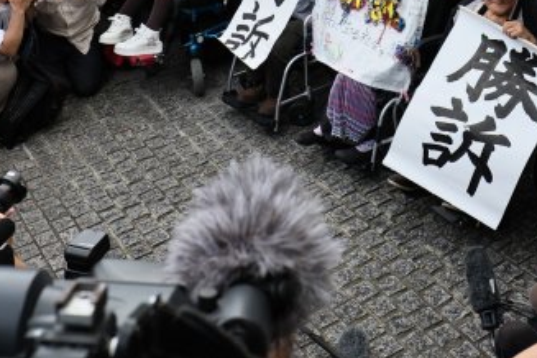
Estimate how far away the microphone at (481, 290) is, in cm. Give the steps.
Edge pixels: (470, 247), (495, 331)
Actual size parallel to the image plane ≈ 32.9 cm
Size in the image = sqrt((495 - 470)^2 + (331 - 247)^2) = 88 px
Focal length ≈ 950 px
Distance = focal length * actual size / size in the image = 950 * 32.9 / 88 = 355.2 cm
